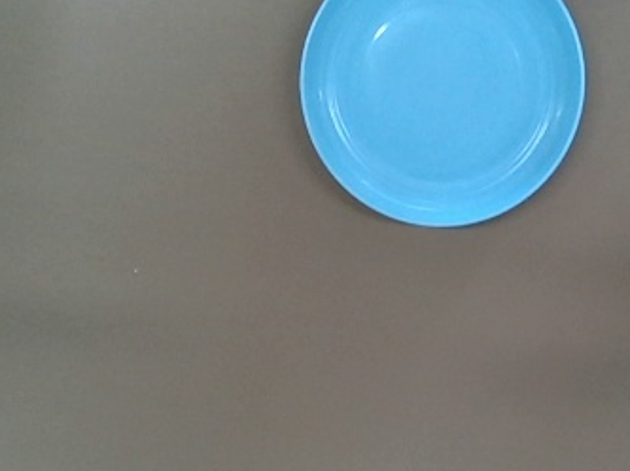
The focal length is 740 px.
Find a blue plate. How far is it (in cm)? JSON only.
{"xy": [441, 63], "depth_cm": 52.7}
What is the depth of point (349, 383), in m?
0.59
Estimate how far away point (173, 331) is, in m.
0.58
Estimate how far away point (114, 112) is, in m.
0.54
